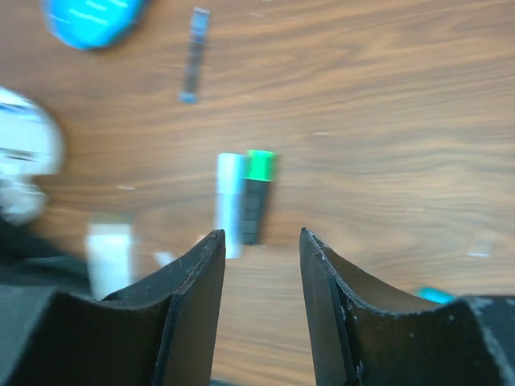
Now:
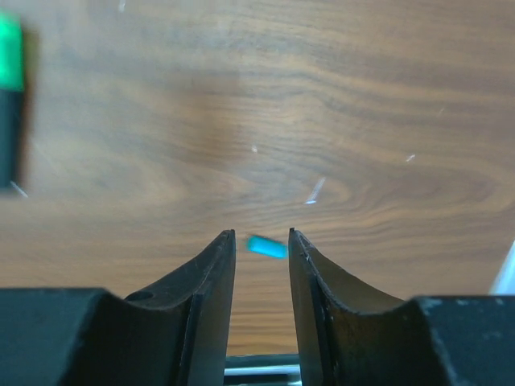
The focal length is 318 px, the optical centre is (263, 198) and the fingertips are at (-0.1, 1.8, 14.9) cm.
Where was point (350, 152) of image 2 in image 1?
[510, 205]
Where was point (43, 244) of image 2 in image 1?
[270, 285]
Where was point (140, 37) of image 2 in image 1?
[331, 148]
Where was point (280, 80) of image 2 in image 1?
[427, 156]
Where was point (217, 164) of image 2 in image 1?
[383, 223]
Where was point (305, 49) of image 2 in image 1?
[446, 132]
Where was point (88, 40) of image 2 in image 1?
[303, 155]
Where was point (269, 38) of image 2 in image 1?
[417, 131]
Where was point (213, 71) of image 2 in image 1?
[374, 159]
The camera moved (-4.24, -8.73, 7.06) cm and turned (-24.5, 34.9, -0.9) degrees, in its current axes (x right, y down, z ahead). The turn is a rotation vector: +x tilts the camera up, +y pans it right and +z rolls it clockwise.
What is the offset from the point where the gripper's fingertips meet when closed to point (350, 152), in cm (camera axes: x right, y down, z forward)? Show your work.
Same point in image 1: (510, 205)
Lens distortion: small
Without the rotation = (510, 205) rotated by (24.5, -34.9, 0.9) degrees = (286, 74)
Disparity in y = 74 - 152 = -78 px
Pixels from centre = 74 - 198 = -124 px
Depth = (focal length * move down - pixels from centre * move ahead) / disparity = (318 * (-8.73) - (-124) * 7.06) / (-78) = (-2776.14 - (-875.44)) / (-78) = -1900.7 / (-78) = 24.4 cm
Right of the camera = (x - centre x) * depth / focal length = (350 - 263) * 24.4 / 318 = 6.7 cm
Down from the camera = (y - centre y) * depth / focal length = (152 - 198) * 24.4 / 318 = -3.5 cm
From the fingertips = (right, down, depth) - fingertips = (6.7, -3.5, 24.4) - (-0.1, 1.8, 14.9) = (6.8, -5.3, 9.5) cm
Is that point where the fingertips would close? no
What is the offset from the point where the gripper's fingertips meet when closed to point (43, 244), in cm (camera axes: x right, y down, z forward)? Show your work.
Same point in image 1: (270, 285)
Lens distortion: small
Without the rotation = (270, 285) rotated by (24.5, -34.9, 0.9) degrees = (50, 143)
Disparity in y = 143 - 244 = -101 px
Pixels from centre = 143 - 198 = -55 px
Depth = (focal length * move down - pixels from centre * move ahead) / disparity = (318 * (-8.73) - (-55) * 7.06) / (-101) = (-2776.14 - (-388.3)) / (-101) = -2387.84 / (-101) = 23.6 cm
Right of the camera ~ -16.6 cm
Down from the camera ~ 3.6 cm
From the fingertips = (right, down, depth) - fingertips = (-16.6, 3.6, 23.6) - (-0.1, 1.8, 14.9) = (-16.5, 1.8, 8.7) cm
Is that point where the fingertips would close? no
